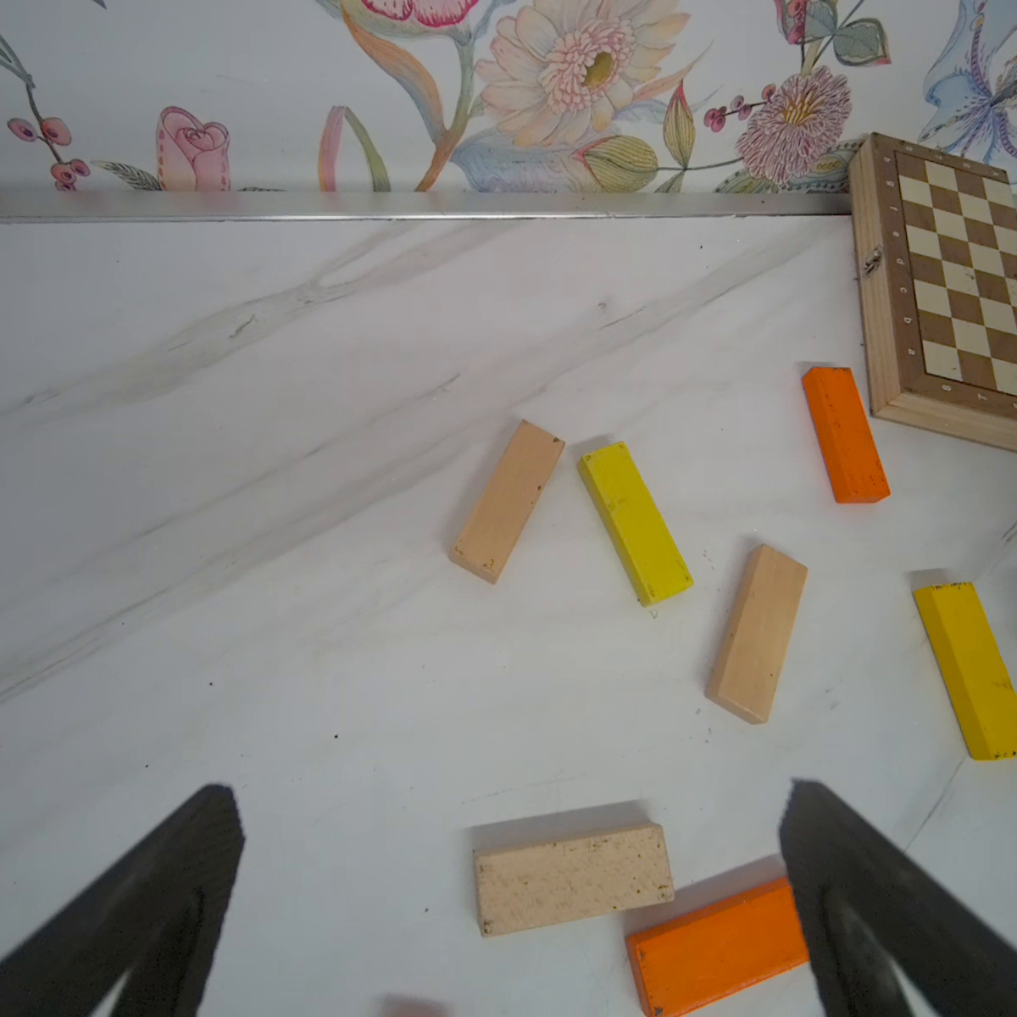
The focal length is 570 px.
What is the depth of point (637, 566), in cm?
31.4
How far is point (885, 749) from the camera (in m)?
0.309
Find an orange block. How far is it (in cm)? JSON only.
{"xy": [858, 478], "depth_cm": 35.6}
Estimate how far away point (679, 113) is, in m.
0.425
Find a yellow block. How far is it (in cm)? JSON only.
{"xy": [988, 708], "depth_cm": 30.9}
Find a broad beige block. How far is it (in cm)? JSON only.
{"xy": [751, 658], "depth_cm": 30.3}
